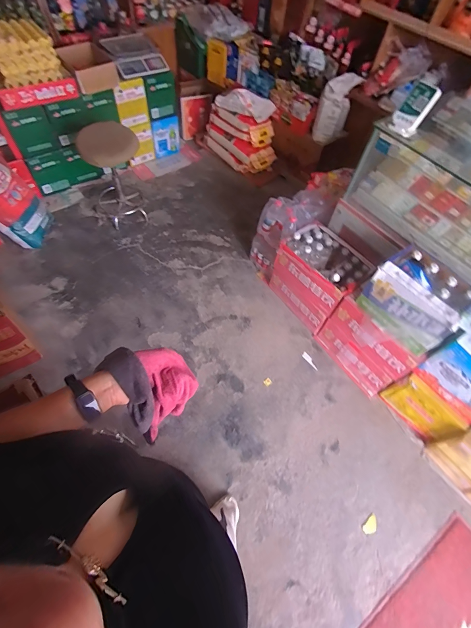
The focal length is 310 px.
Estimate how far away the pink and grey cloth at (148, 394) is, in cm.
55.5
